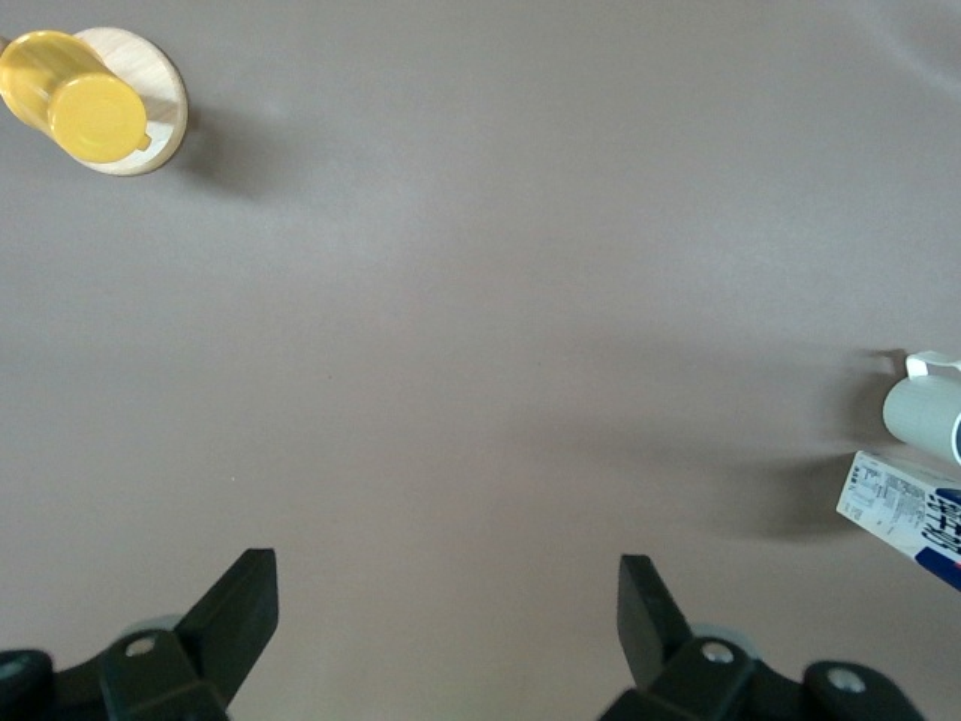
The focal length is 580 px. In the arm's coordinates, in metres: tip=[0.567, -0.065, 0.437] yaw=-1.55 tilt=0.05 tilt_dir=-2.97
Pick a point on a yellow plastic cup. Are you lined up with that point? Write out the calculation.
Yellow plastic cup: at (57, 86)
Spot straight below the gripper: (472, 370)
Offset right in the picture ≈ -0.276 m
Offset up in the picture ≈ 0.228 m
Picture right, in the arm's axes = (cos(yaw), sin(yaw)) = (cos(-1.55), sin(-1.55)) = (0.021, -1.000)
Picture up, in the arm's axes = (-sin(yaw), cos(yaw)) = (1.000, 0.021)
Move = offset right × picture right + offset up × picture up = -0.276 × (0.021, -1.000) + 0.228 × (1.000, 0.021) = (0.222, 0.281) m
Goal = tip + move = (0.567, -0.065) + (0.222, 0.281) = (0.789, 0.216) m
Length of the move = √(0.222² + 0.281²) = 0.358 m
Lined up (within 0.02 m)? 0.358 ≥ 0.02, so no
